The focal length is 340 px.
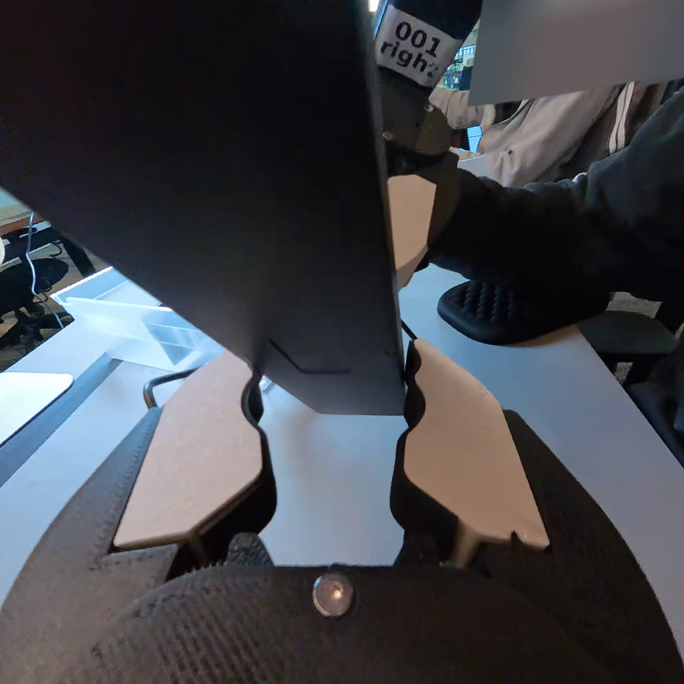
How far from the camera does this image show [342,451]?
10.99 inches

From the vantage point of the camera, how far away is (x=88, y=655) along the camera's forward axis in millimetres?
40

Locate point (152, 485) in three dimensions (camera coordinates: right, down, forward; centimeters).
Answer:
(-3.9, 3.0, 6.7)

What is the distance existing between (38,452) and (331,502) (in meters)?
0.32

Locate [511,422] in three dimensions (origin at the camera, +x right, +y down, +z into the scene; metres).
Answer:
(0.044, 0.021, 0.087)

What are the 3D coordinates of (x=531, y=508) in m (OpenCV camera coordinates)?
(0.037, 0.033, 0.065)

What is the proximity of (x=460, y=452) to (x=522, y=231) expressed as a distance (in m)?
0.33

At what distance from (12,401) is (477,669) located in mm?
560

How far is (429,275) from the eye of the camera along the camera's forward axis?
53.0 centimetres

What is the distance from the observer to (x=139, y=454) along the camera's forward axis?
2.91 inches

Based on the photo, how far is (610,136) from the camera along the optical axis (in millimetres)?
822

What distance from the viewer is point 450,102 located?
3.677 feet

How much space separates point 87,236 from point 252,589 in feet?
0.20

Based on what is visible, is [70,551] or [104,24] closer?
[104,24]

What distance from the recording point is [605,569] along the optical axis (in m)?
0.06

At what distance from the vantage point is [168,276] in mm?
65

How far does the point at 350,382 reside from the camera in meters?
0.11

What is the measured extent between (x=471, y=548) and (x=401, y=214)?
14.6 centimetres

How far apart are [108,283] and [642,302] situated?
815 millimetres
